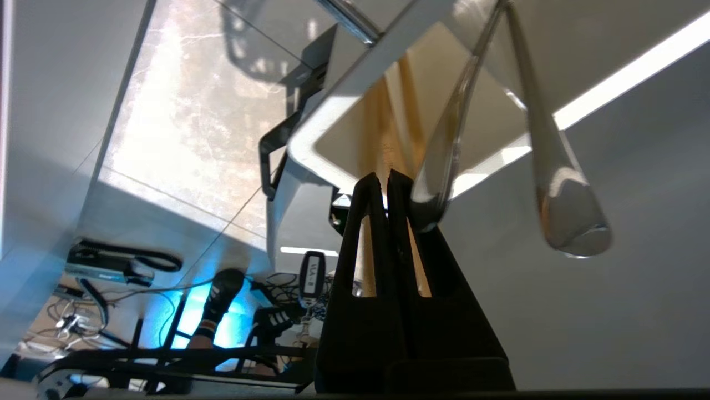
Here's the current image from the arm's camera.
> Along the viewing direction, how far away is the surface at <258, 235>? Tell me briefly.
Roughly 4.0 feet.
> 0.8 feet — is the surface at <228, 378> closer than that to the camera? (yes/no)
No
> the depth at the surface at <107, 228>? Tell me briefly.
4.0 feet from the camera.
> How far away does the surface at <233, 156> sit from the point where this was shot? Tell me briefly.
3.1 feet or so.
